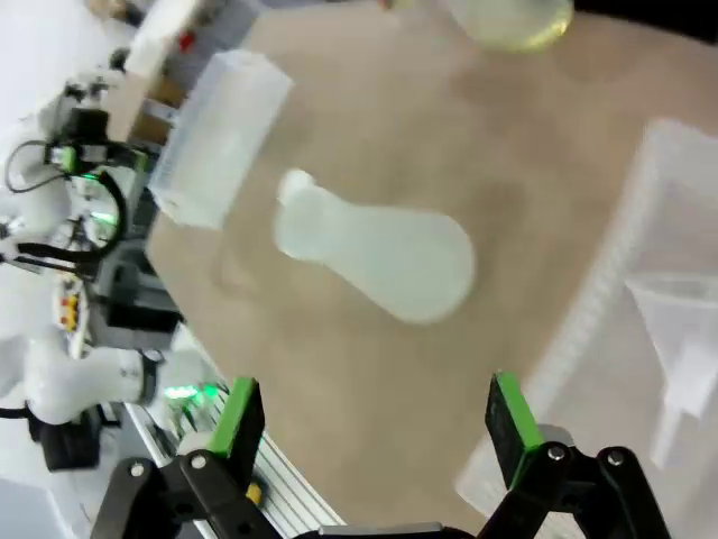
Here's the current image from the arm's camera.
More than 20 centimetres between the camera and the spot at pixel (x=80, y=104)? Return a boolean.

true

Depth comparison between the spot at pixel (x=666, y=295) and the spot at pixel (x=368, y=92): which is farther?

the spot at pixel (x=368, y=92)

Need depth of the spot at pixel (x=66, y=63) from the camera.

245.3 centimetres

